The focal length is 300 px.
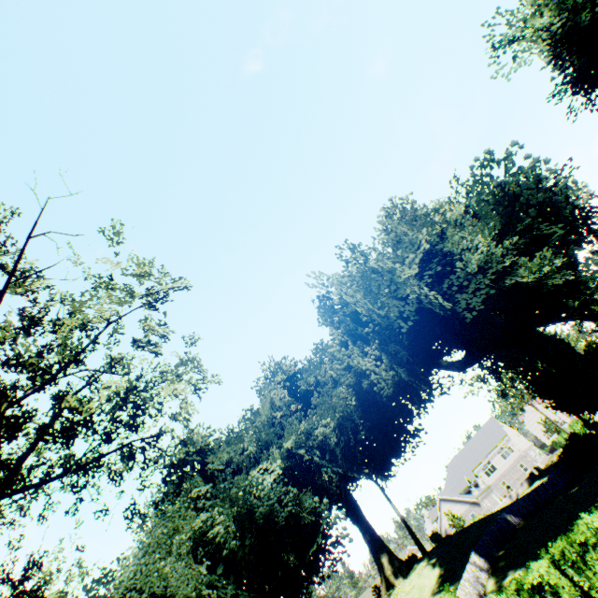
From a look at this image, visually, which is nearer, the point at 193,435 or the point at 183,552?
the point at 183,552

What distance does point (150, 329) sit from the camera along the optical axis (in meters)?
16.4

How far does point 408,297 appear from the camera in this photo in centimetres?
1788

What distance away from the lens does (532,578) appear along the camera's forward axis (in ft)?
33.5

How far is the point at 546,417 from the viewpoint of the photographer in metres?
71.6

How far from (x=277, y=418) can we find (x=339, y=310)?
17.1 metres

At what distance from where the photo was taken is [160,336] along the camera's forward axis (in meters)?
17.0

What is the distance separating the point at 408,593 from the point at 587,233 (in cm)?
3589

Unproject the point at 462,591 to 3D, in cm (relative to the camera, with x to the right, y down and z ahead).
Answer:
(996, 1779, 1816)

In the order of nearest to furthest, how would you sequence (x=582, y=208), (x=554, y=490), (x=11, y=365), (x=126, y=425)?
1. (x=11, y=365)
2. (x=126, y=425)
3. (x=582, y=208)
4. (x=554, y=490)

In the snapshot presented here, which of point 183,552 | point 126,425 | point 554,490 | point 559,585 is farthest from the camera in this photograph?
point 554,490

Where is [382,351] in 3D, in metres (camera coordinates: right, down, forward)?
(6.77, 4.27, 24.20)

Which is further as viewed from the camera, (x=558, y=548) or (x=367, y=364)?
(x=367, y=364)

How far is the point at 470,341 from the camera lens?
66.8 feet

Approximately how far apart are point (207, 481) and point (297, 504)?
10.2 metres

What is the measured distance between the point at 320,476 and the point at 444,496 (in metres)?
39.5

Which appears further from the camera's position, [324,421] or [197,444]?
[324,421]

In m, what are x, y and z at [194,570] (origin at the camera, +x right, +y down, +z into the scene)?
(-8.27, 21.55, 23.73)

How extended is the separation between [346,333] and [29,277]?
2079cm

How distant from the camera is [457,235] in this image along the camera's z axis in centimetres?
1930

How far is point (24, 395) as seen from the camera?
1168 centimetres

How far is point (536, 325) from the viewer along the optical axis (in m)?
26.5

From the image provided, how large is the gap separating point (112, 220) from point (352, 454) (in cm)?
3642
